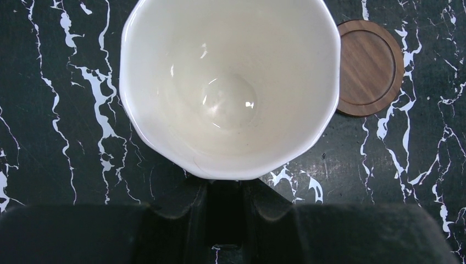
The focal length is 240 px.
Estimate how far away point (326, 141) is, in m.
0.23
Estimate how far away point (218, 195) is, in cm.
10.6
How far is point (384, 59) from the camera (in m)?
0.22
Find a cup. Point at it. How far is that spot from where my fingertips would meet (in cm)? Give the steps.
Where the fingertips would meet: pixel (224, 162), depth ≈ 14.9 cm
Cup: pixel (230, 65), depth ≈ 11.9 cm
Forward = object depth - fingertip depth = 11.9 - 14.9 = -3.0 cm
Right of the fingertips ≈ 0.3 cm
Down from the fingertips ≈ -5.2 cm
Distance = sqrt(forward^2 + right^2 + down^2) = sqrt((-3.0)^2 + 0.3^2 + (-5.2)^2) = 6.0 cm
